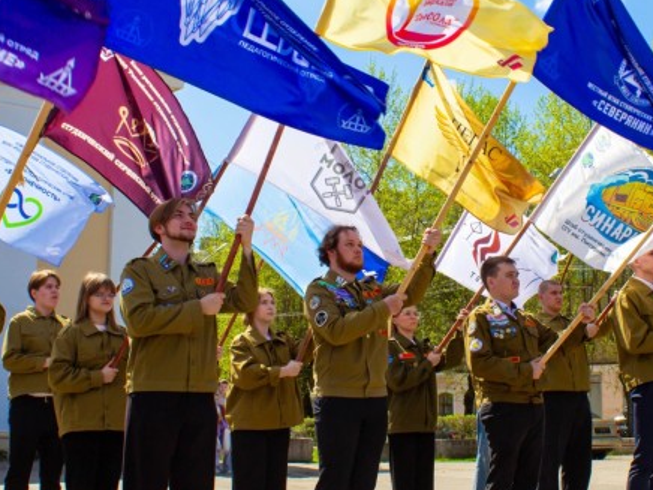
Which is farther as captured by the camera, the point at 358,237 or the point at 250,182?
the point at 250,182

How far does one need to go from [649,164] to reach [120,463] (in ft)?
17.1

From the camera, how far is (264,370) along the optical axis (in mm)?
8823

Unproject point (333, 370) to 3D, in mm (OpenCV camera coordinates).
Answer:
(44, 778, 7332)

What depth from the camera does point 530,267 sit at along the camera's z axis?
1187cm

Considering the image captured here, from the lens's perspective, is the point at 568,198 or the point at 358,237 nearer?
the point at 358,237

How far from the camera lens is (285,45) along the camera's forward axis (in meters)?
7.30

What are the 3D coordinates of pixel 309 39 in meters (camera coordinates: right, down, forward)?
(-0.11, -1.30, 7.41)

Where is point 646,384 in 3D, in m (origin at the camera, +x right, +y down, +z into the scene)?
(2.35, 1.03, 8.57)

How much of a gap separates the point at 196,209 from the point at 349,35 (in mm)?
1652

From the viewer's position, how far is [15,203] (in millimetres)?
10056

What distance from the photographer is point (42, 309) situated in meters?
9.53

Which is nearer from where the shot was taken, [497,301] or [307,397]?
[497,301]

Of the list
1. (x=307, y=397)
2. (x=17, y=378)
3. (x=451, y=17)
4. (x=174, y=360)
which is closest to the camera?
(x=174, y=360)

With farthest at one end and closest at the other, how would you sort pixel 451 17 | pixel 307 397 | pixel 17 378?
pixel 307 397 > pixel 17 378 > pixel 451 17

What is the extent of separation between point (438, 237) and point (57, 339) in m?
3.04

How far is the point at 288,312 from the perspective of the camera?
45.0 m

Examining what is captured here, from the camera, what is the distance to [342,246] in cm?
745

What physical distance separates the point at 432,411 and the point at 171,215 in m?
3.82

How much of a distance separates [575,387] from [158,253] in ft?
15.3

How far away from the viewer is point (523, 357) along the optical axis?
8204 mm

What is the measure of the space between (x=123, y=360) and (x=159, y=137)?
1638 millimetres

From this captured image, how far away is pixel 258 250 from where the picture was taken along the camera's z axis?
9357 millimetres
